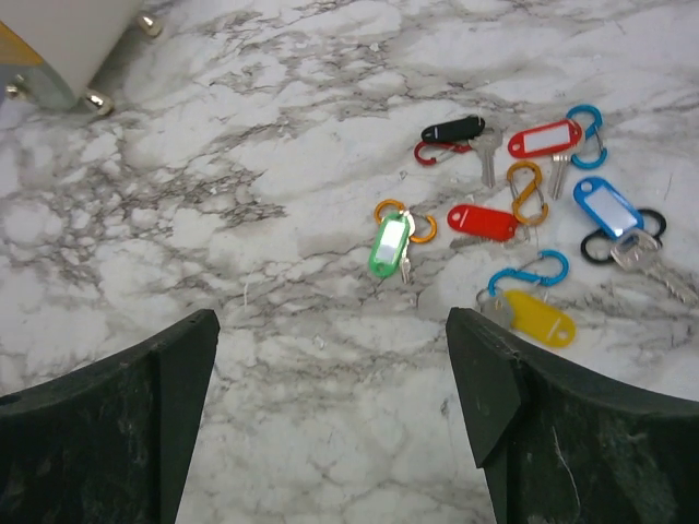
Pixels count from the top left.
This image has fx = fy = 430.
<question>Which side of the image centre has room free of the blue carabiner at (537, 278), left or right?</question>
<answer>left</answer>
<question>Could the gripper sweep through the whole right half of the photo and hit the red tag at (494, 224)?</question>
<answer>yes</answer>
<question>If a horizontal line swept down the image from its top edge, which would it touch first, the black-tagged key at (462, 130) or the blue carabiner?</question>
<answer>the black-tagged key</answer>
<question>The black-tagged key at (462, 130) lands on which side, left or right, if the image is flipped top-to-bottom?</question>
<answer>right</answer>
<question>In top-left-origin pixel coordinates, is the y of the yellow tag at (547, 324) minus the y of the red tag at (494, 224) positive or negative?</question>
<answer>positive</answer>
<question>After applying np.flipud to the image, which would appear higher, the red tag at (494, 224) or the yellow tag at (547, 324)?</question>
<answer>the yellow tag</answer>
